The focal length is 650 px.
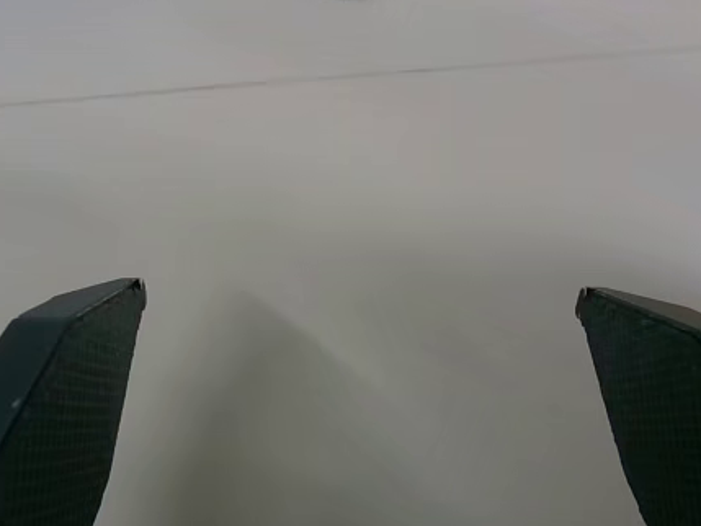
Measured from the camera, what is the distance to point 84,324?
0.075 meters

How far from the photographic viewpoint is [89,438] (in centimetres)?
7.6

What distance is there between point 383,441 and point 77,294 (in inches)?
2.41

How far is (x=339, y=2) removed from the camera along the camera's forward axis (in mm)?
281

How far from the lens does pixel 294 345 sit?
0.439 ft

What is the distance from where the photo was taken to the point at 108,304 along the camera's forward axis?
0.085 m

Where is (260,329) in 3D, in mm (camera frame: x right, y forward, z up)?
(-19, 135, -14)

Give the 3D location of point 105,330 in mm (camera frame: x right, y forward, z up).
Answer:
(-32, 83, -9)

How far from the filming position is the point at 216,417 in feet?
0.380

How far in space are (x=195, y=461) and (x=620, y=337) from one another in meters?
0.070

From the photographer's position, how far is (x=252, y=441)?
114 millimetres

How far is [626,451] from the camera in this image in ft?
0.291

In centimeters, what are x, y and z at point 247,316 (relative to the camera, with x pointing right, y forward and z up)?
(-2.2, 13.7, -1.1)

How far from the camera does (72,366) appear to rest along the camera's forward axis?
0.071 meters

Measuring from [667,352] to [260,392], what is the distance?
0.235 feet
